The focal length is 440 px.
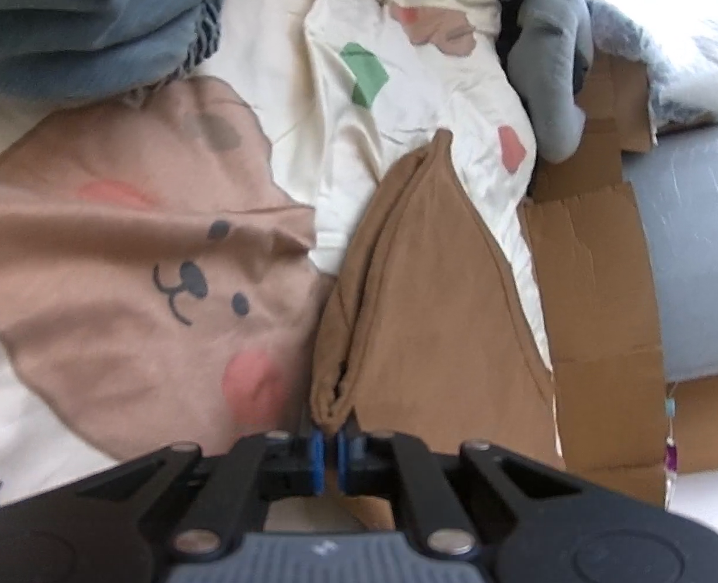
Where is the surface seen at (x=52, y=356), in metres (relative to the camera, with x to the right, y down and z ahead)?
(-0.095, 0.020, 0.106)

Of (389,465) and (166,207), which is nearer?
(389,465)

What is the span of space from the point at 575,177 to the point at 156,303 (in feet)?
2.43

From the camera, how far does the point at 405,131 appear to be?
325mm

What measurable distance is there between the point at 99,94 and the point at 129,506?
0.11 m

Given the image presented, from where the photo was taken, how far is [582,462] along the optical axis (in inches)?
25.62

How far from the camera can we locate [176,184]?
6.25 inches

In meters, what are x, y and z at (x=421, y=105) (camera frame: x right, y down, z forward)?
(0.059, -0.166, 0.352)

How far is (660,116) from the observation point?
54.3 centimetres

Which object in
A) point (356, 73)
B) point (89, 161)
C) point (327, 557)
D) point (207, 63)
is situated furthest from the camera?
point (356, 73)

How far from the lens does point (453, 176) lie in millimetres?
335

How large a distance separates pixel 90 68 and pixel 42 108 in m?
0.04

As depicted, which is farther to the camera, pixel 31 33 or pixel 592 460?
pixel 592 460

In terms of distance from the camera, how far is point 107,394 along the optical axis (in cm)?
12.2

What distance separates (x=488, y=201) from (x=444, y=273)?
0.620ft

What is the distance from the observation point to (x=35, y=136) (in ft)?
0.35

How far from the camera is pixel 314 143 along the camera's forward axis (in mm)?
227

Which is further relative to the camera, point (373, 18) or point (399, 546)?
point (373, 18)

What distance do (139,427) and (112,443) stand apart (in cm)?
1.2

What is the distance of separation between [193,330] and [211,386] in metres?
0.02

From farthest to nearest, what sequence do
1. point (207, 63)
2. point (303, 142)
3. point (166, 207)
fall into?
point (303, 142), point (207, 63), point (166, 207)

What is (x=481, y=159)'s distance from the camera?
434mm

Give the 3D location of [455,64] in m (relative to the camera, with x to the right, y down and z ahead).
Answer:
(0.111, -0.251, 0.415)
